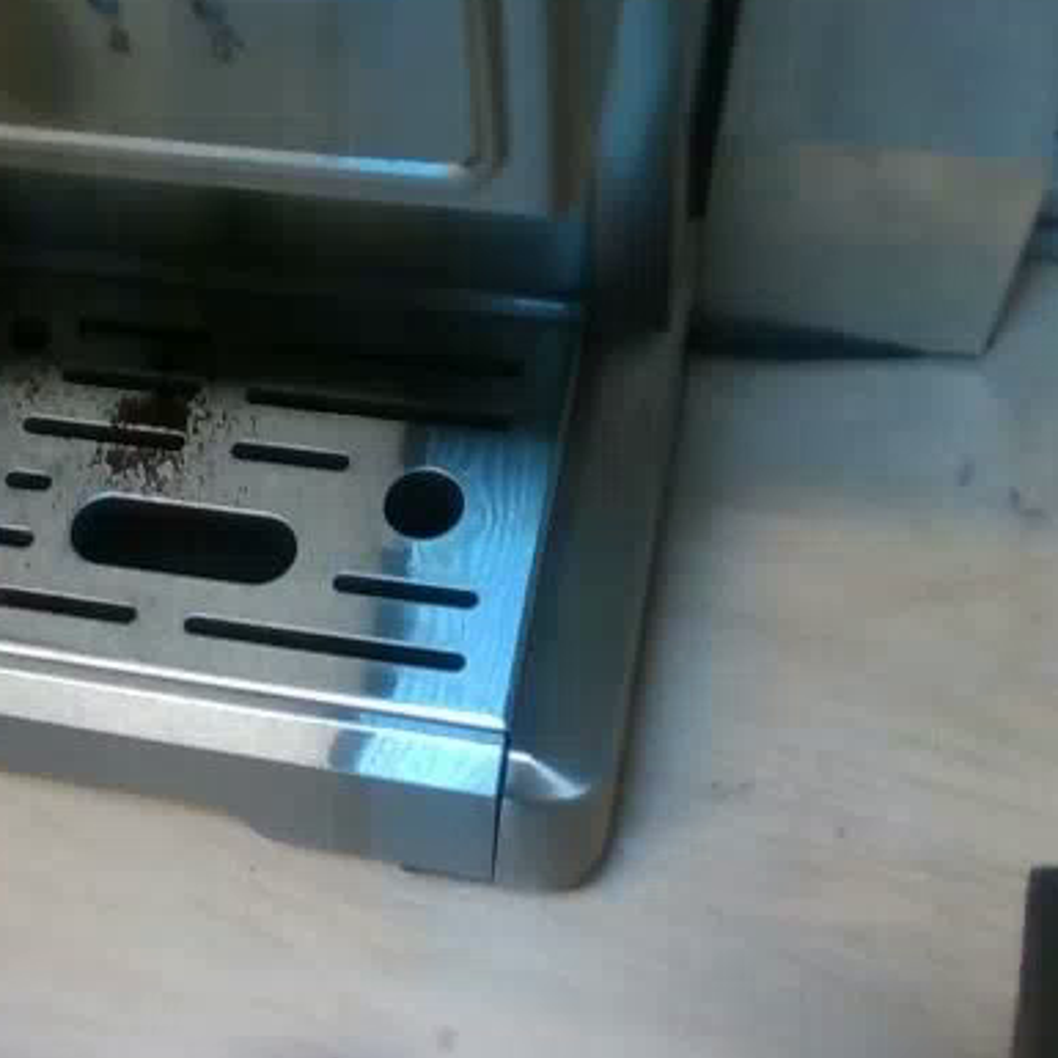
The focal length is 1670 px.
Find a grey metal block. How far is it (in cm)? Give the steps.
Location: (878, 177)
Edges: (717, 135), (1050, 177)
Span in the image = sqrt((1050 - 717)^2 + (177 - 135)^2) = 336 px
Real span ≈ 7.6 cm
Distance = focal length * real span / span in the image = 1670 * 7.6 / 336 = 37.8 cm
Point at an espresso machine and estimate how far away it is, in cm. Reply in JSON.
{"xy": [603, 476], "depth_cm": 39.8}
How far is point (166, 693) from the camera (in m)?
0.389
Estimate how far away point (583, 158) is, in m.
0.214
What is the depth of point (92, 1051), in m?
0.414
